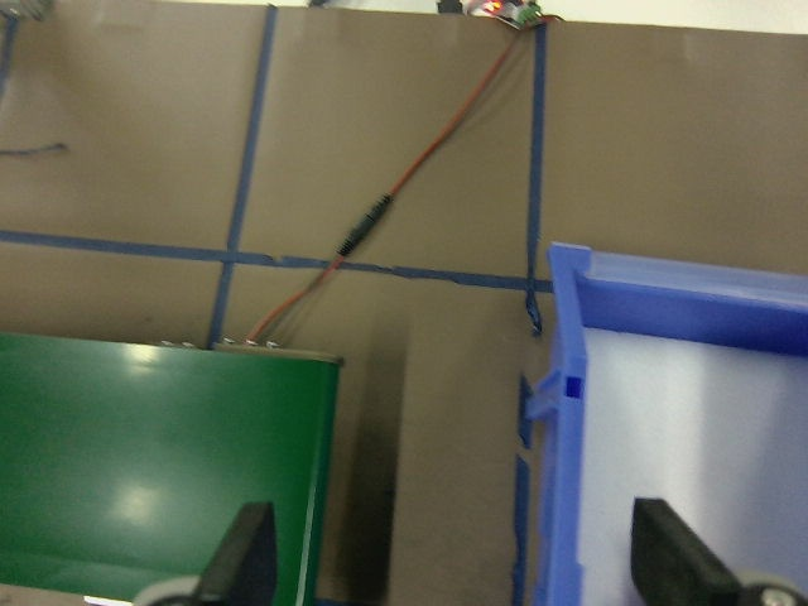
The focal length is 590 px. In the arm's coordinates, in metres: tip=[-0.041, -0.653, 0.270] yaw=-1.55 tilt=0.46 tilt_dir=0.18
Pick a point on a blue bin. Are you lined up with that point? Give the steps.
Blue bin: at (700, 429)
Spot straight below the gripper: (458, 514)
Error right in the picture ≈ 0.160 m
Error up in the picture ≈ 0.049 m
Picture right, in the arm's axes = (cos(yaw), sin(yaw)) = (cos(-1.55), sin(-1.55)) = (0.021, -1.000)
Picture up, in the arm's axes = (-sin(yaw), cos(yaw)) = (1.000, 0.021)
Move = error right × picture right + error up × picture up = 0.160 × (0.021, -1.000) + 0.049 × (1.000, 0.021) = (0.052, -0.159) m
Goal = tip + move = (-0.041, -0.653) + (0.052, -0.159) = (0.011, -0.812) m
Length of the move = √(0.052² + (-0.159)²) = 0.167 m
Lined up (within 0.02 m)? 0.167 ≥ 0.02, so no
